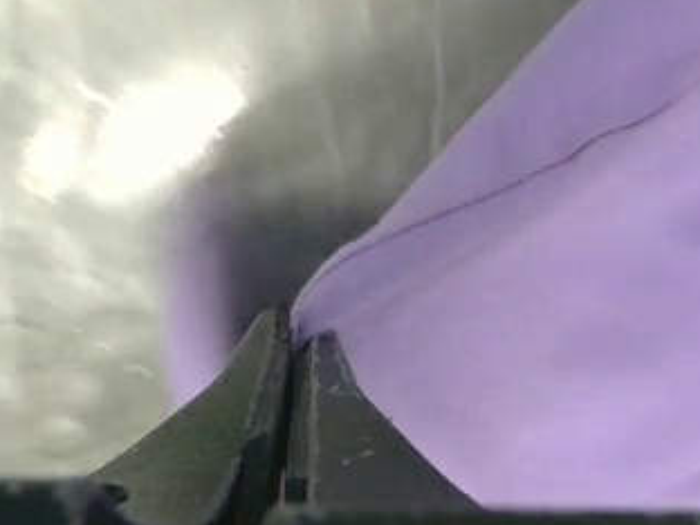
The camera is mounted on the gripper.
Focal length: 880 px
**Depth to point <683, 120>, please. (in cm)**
24.3 cm.

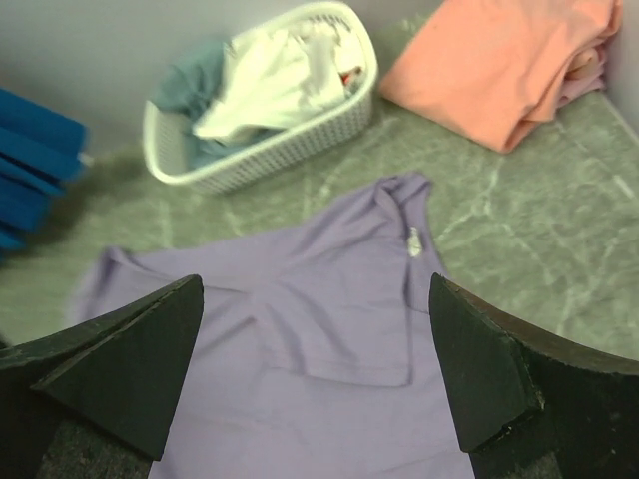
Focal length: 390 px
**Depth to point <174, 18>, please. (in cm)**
58.3 cm.

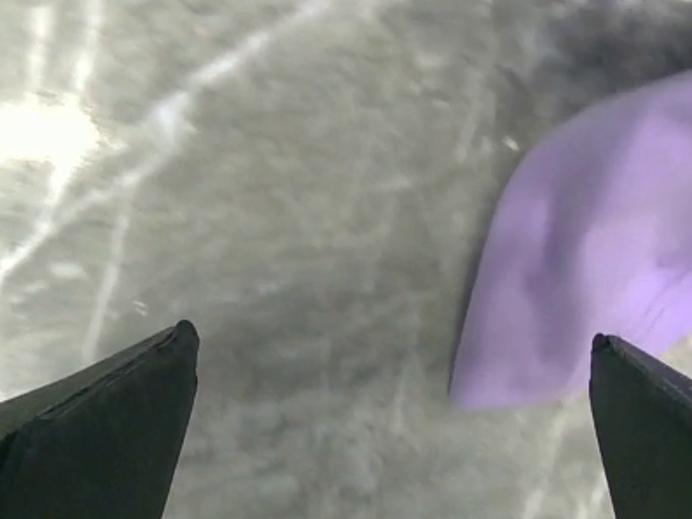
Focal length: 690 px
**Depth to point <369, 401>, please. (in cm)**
24.2 cm.

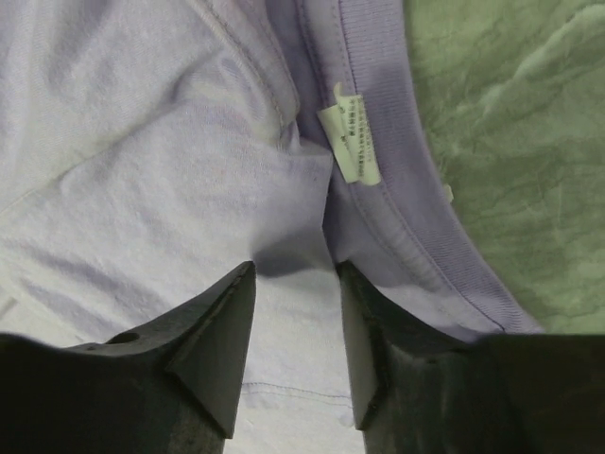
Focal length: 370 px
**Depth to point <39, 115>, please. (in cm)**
13.8 cm.

